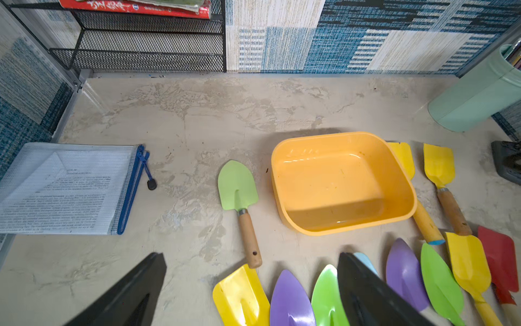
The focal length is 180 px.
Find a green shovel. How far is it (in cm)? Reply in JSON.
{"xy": [236, 182], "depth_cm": 35.8}
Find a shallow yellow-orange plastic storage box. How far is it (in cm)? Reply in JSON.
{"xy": [342, 187], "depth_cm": 37.5}
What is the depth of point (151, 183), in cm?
34.1
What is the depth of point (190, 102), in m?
0.443
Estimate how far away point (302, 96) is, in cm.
48.6
